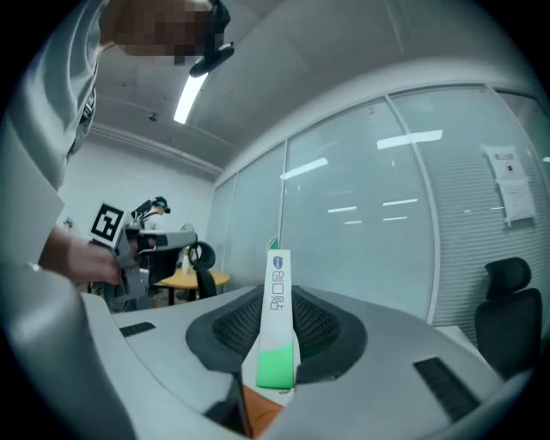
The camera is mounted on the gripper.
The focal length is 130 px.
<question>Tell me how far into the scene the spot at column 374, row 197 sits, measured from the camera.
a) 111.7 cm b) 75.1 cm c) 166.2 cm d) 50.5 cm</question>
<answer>b) 75.1 cm</answer>
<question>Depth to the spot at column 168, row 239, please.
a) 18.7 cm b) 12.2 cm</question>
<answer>a) 18.7 cm</answer>
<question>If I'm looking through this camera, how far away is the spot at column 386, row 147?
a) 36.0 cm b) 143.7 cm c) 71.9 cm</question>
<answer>c) 71.9 cm</answer>
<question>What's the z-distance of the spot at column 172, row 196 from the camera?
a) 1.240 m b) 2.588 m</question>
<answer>b) 2.588 m</answer>
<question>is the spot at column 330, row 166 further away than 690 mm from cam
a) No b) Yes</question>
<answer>b) Yes</answer>
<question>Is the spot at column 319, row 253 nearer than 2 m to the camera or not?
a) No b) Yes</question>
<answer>b) Yes</answer>
